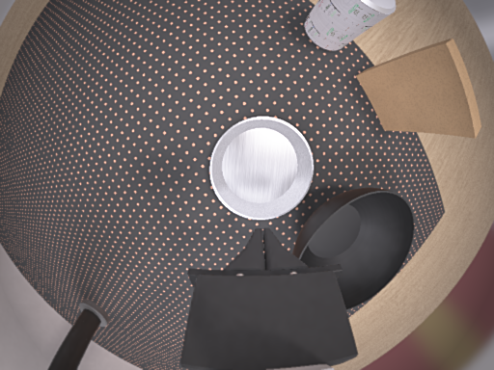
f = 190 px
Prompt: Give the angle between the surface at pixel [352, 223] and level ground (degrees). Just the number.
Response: 0

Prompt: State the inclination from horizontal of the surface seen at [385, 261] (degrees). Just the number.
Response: 72

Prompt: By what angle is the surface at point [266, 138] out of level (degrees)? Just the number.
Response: 0

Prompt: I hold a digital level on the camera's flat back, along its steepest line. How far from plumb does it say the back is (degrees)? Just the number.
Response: 75

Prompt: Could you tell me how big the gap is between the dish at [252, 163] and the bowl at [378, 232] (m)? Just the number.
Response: 0.021

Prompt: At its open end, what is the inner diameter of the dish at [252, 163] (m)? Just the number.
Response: 0.117

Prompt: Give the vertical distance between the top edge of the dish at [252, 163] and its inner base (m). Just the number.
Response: 0.026

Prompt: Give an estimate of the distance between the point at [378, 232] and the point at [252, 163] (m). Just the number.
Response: 0.226

